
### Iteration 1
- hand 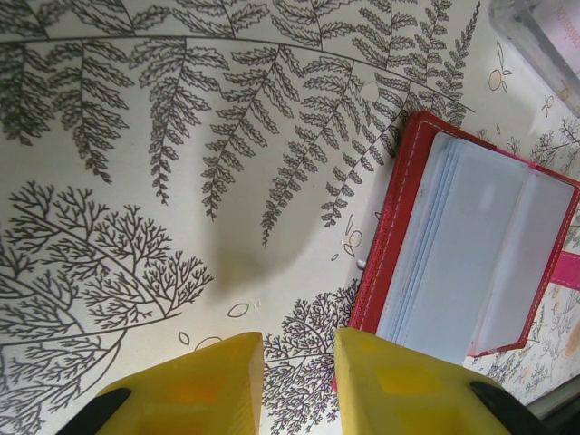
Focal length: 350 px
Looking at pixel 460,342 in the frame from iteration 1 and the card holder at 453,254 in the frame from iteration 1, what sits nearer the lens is the card holder at 453,254 in the frame from iteration 1.
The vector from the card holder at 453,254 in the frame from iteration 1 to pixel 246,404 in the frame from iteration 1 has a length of 9.9 centimeters.

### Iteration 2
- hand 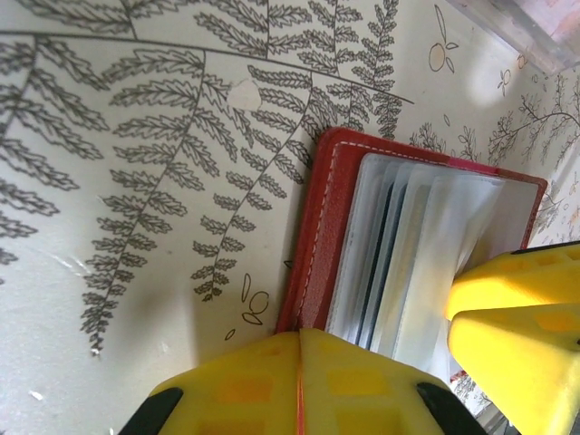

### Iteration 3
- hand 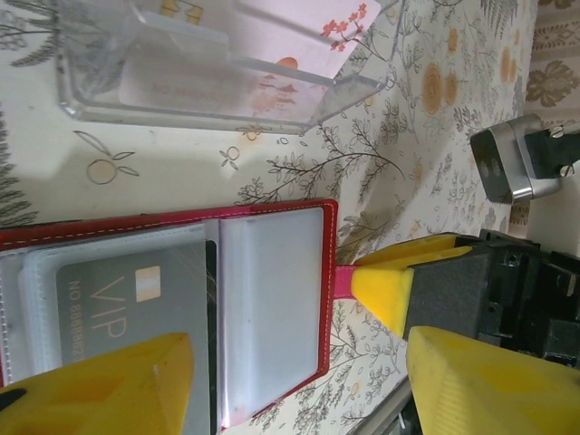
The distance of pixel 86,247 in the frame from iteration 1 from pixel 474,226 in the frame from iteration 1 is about 13.1 centimeters.
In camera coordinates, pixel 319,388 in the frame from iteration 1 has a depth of 13.2 centimeters.
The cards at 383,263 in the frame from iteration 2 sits 10.3 centimeters from the camera.
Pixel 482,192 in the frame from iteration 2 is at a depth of 13.1 centimeters.
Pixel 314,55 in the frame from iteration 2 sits 7.7 centimeters from the camera.
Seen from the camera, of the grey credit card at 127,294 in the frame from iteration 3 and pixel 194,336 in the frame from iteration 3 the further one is pixel 194,336 in the frame from iteration 3.
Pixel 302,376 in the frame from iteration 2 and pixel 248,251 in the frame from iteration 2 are 2.8 centimeters apart.
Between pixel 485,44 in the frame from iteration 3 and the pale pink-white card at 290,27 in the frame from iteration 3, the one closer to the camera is the pale pink-white card at 290,27 in the frame from iteration 3.
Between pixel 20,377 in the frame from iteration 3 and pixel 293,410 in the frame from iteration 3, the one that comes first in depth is pixel 20,377 in the frame from iteration 3.
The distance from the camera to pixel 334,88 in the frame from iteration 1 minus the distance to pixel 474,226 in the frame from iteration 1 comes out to -3.8 centimeters.
